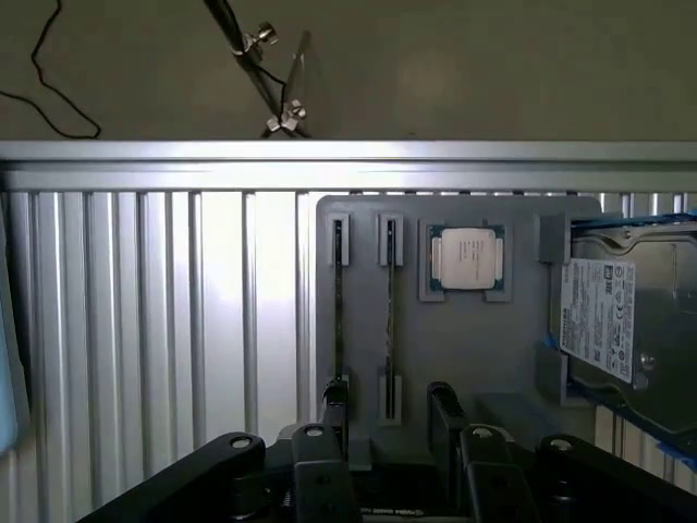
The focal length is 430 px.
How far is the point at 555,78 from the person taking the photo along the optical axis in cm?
115.2

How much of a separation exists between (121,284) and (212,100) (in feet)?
3.203

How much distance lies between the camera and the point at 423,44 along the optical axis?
1.143 meters

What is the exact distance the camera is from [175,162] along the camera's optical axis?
1.025 ft

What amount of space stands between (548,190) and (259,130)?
0.975 metres

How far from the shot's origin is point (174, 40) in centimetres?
115.1

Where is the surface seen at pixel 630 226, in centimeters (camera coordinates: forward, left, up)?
(22.5, -15.0, 2.1)

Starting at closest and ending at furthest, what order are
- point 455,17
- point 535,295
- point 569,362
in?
point 569,362 → point 535,295 → point 455,17

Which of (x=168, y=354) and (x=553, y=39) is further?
(x=553, y=39)

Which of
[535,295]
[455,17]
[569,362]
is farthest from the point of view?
[455,17]

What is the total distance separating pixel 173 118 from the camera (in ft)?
3.782

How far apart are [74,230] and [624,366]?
1.199 ft

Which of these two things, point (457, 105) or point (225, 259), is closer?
point (225, 259)

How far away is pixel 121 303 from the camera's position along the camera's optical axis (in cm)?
31.6

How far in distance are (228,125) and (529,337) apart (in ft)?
3.450

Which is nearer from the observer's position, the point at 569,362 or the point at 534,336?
the point at 569,362

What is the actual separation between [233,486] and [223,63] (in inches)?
49.45

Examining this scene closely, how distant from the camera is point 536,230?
1.002ft

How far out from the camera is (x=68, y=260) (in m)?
0.314

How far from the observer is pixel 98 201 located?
312mm

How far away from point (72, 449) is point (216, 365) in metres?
0.127

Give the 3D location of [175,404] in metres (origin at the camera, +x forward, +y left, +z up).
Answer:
(0.321, 0.129, -0.104)

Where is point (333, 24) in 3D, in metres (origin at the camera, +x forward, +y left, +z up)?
(1.137, 0.038, 0.646)
